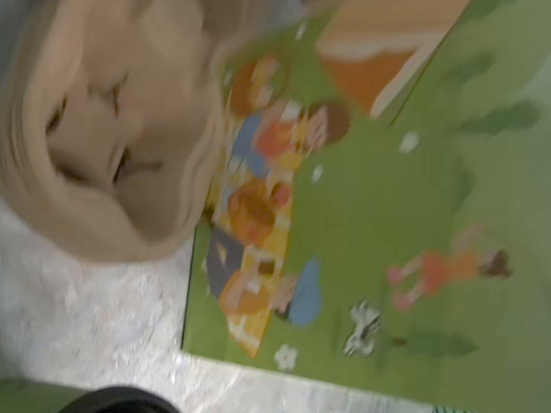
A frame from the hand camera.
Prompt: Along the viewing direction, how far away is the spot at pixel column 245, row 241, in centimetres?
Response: 32.7cm

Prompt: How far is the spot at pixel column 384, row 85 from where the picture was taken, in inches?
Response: 12.0in

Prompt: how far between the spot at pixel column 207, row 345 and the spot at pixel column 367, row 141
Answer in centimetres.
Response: 14.9cm

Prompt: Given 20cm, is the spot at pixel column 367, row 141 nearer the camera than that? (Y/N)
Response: N

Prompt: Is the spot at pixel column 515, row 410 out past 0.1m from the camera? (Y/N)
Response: Y

